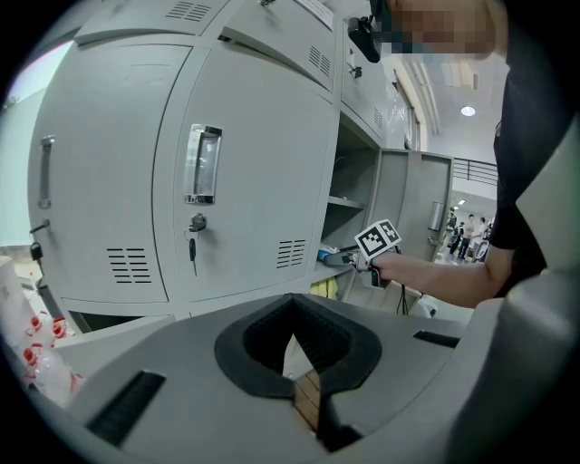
What's the distance to point x=275, y=107 from the camera position? (Unit: cm)
Looking through the camera, point x=275, y=107 is about 18.3 centimeters away.
Checking: how far is point x=278, y=284 from my camera right now? (Unit: cm)
The scene depth at point x=278, y=284 is 29.4 centimeters.
Which is farther from the spot the photo was taken from, point x=310, y=148 or point x=362, y=209?
Seen from the camera, of point x=310, y=148 and point x=362, y=209 the further one is point x=362, y=209.
What depth does the camera see point x=362, y=125 at? (Unit: cm)
From the viewpoint of this photo, point x=362, y=125 is 31.4 centimeters away.
Checking: how far is point x=185, y=155 from my camera right now? (Unit: cm)
Seen from the camera, point x=185, y=155 lies at a depth of 14.1 centimeters.
